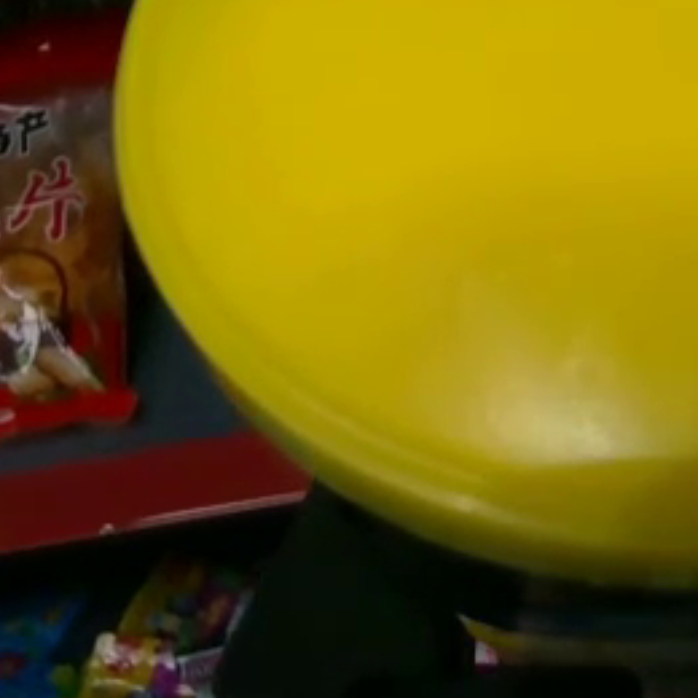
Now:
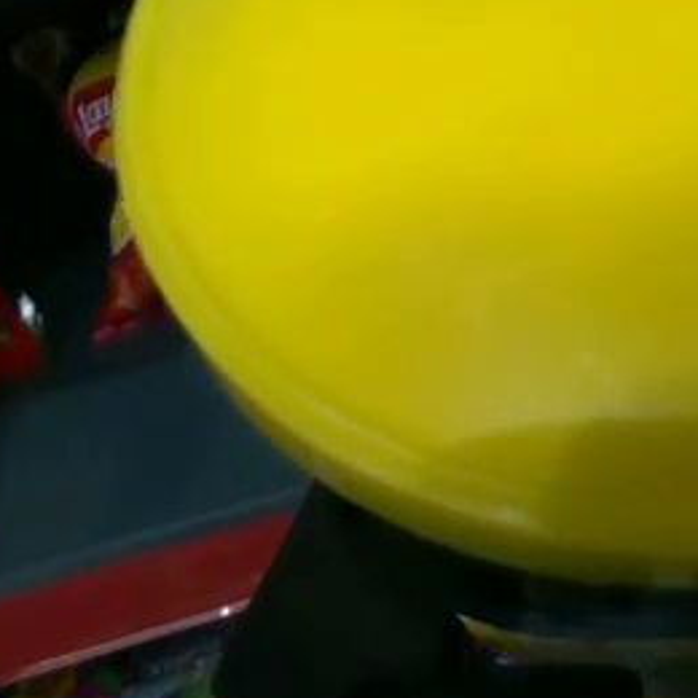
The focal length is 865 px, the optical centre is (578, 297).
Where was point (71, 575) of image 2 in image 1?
[221, 433]
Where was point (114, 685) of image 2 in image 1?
[234, 585]
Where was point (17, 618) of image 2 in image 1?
[172, 466]
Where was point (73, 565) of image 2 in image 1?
[224, 424]
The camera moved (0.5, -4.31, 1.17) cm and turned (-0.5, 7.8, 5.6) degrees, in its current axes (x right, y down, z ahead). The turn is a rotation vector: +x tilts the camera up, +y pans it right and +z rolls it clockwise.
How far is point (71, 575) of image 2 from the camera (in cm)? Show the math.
Match in image 1: (221, 433)
Lens distortion: too large to triangulate
Estimated depth ≈ 39.6 cm
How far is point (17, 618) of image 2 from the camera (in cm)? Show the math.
Match in image 1: (172, 466)
Lens distortion: too large to triangulate
Estimated depth ≈ 39.5 cm
